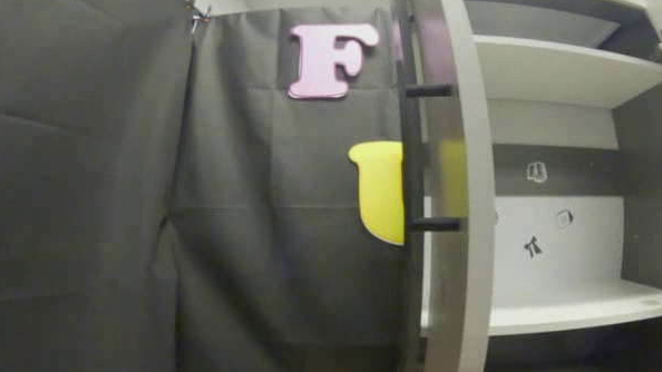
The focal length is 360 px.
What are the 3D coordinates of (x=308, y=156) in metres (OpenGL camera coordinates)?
(-0.062, 0.092, -0.967)

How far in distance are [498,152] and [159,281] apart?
2.899 feet

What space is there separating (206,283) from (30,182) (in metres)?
0.562

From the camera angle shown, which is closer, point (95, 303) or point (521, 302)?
point (521, 302)

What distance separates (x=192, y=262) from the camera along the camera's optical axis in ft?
2.986

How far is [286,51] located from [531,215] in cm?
89.5

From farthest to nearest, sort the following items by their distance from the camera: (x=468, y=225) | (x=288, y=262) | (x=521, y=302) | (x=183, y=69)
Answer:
1. (x=183, y=69)
2. (x=288, y=262)
3. (x=521, y=302)
4. (x=468, y=225)

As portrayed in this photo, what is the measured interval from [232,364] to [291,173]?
2.086ft

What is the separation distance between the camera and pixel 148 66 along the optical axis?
2.923ft

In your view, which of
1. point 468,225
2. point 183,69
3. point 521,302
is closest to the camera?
point 468,225

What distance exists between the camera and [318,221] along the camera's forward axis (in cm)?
91.7

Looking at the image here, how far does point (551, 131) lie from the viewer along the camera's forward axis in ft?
2.248

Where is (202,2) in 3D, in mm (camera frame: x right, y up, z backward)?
(-503, 858, -1203)

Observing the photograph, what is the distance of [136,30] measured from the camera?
842 millimetres

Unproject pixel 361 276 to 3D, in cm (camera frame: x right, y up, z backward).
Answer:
(7.9, -26.1, -87.6)

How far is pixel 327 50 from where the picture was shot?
1076mm

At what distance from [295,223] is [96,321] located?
56.6cm

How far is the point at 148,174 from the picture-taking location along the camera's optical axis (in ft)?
2.786

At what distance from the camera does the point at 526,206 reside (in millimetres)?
681

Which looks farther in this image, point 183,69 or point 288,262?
point 183,69

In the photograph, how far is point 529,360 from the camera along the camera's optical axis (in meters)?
0.589

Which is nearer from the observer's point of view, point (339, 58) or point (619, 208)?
point (619, 208)

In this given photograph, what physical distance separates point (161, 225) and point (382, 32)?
95.2 centimetres
